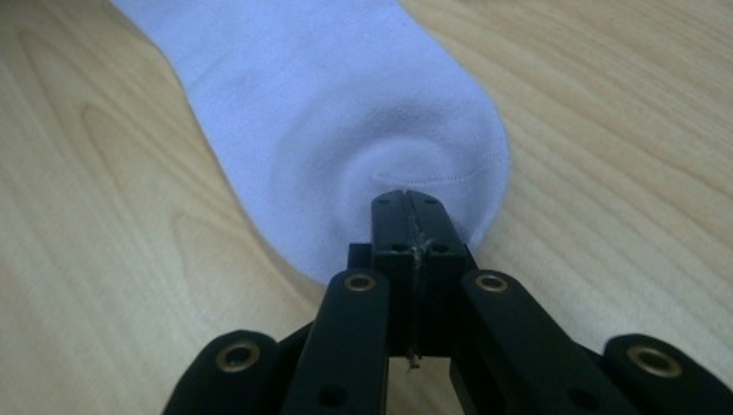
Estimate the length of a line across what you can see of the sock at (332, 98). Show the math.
True span ≈ 8.1 cm
Edge pixels: (223, 168), (429, 38)
Apparent span = √((429 − 223)² + (168 − 38)²) = 244 px
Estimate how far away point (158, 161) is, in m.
0.12
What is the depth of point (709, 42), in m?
0.14
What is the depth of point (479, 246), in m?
0.11
